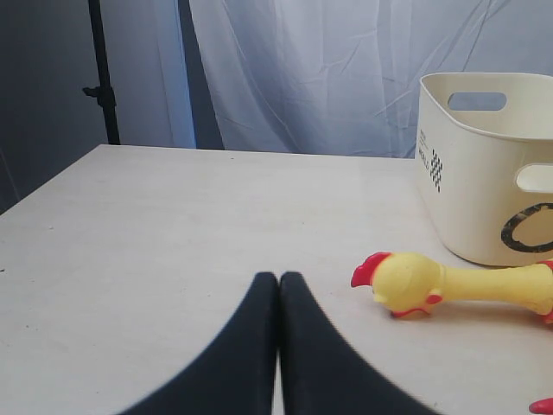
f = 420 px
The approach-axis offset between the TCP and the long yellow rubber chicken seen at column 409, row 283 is 0.200 m.
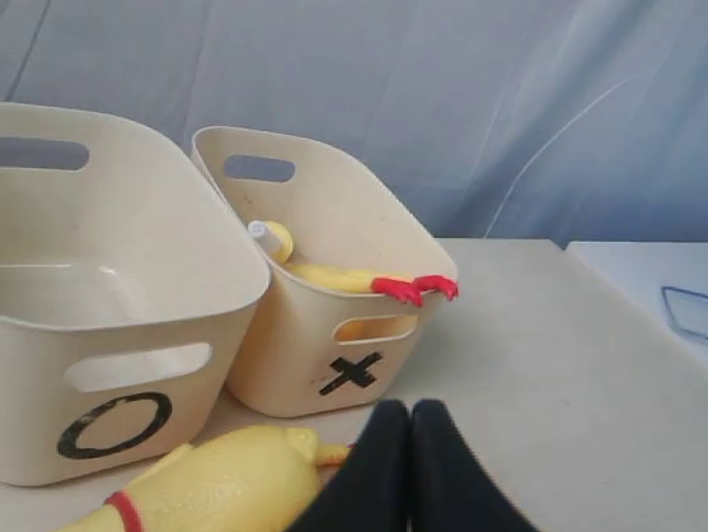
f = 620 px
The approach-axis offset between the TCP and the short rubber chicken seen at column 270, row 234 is 0.361 m.
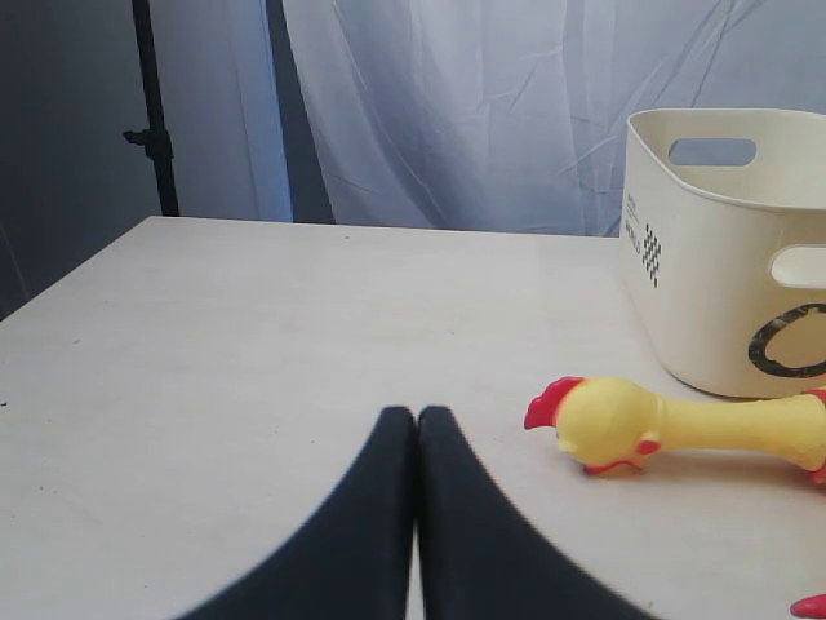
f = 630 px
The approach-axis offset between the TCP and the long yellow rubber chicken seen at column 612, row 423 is 0.200 m.
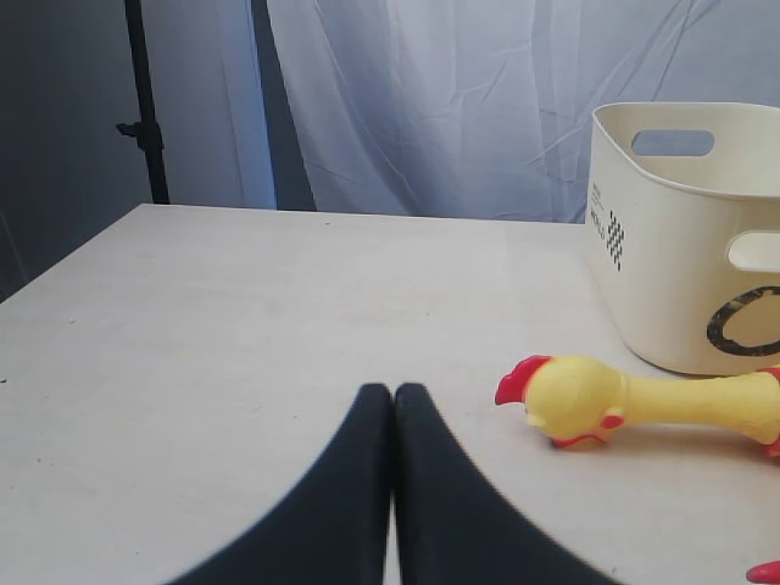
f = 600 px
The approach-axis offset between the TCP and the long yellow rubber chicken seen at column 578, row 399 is 0.200 m.
